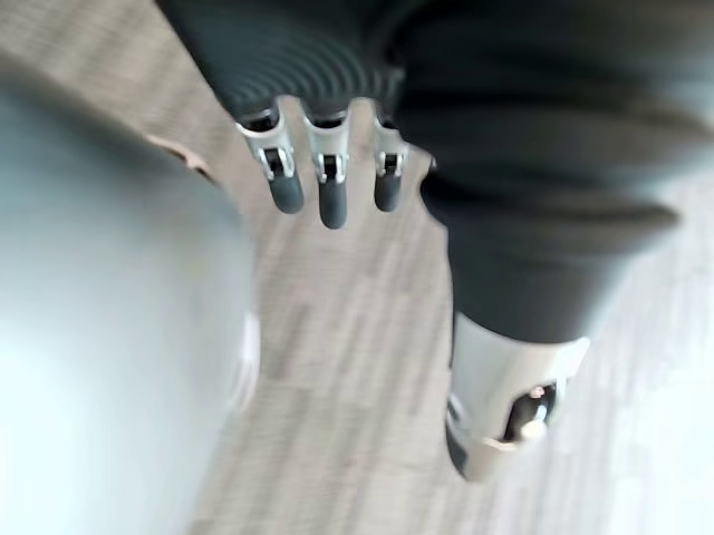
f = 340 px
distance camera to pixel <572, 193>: 0.051 meters
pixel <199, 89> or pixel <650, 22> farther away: Pixel <199, 89>
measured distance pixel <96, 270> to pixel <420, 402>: 0.669 meters
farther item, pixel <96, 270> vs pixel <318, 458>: Pixel <318, 458>
